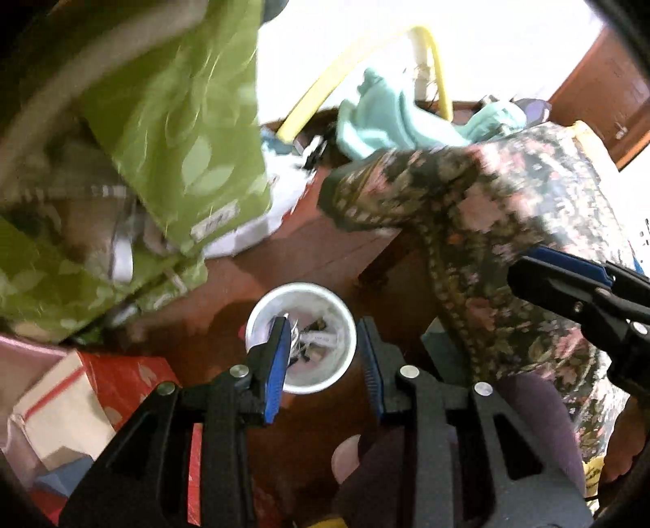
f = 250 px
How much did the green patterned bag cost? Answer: I can't tell its price from the photo.
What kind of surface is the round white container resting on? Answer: A reddish-brown floor
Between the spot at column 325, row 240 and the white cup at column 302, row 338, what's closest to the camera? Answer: The white cup.
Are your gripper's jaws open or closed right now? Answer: The gripper is open, with a gap between its two jaws.
